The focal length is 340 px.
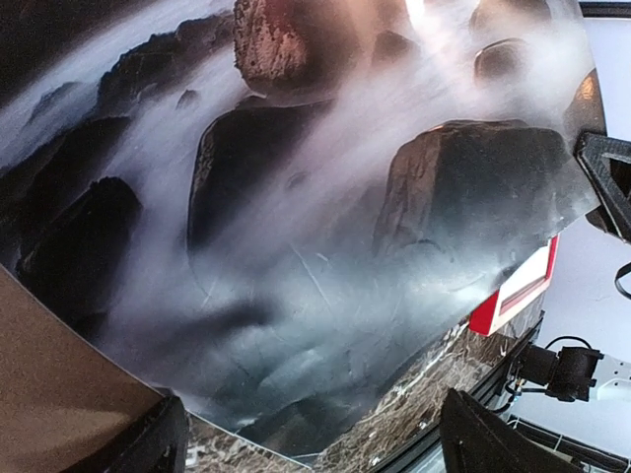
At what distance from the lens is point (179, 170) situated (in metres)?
0.084

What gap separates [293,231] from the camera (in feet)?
0.362

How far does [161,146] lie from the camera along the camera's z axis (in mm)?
80

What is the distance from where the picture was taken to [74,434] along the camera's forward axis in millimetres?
74

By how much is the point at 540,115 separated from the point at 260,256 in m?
0.158

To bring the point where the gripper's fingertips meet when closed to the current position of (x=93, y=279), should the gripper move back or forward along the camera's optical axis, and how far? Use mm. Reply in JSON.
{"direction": "back", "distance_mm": 17}

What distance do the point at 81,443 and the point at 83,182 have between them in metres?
0.080

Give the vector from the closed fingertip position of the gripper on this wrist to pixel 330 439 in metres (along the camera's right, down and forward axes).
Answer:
(0.010, 0.053, 0.066)

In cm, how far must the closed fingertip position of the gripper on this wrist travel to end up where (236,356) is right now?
3.3

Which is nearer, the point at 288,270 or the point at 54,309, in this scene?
the point at 54,309

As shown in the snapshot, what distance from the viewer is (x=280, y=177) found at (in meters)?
0.103

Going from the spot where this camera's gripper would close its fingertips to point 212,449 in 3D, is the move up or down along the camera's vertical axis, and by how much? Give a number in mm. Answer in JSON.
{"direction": "down", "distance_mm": 28}

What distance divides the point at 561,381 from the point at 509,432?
1.651 ft

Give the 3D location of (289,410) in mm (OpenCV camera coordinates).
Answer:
(-7, 73, 131)

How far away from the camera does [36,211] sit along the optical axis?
0.063 m

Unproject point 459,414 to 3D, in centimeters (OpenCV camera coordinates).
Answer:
(4.3, 5.0, 8.0)

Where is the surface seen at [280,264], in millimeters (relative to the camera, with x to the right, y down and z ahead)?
(-9, 9, 111)

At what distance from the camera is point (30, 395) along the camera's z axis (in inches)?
2.57

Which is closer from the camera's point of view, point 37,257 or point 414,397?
point 37,257

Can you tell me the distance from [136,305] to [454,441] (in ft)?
0.325

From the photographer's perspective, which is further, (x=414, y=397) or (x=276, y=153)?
(x=414, y=397)

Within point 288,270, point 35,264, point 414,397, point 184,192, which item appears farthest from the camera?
point 414,397

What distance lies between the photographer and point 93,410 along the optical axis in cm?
7.9

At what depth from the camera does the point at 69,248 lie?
0.070 meters

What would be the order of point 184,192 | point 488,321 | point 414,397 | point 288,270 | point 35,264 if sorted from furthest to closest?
point 488,321, point 414,397, point 288,270, point 184,192, point 35,264

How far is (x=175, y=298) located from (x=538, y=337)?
31.85 inches
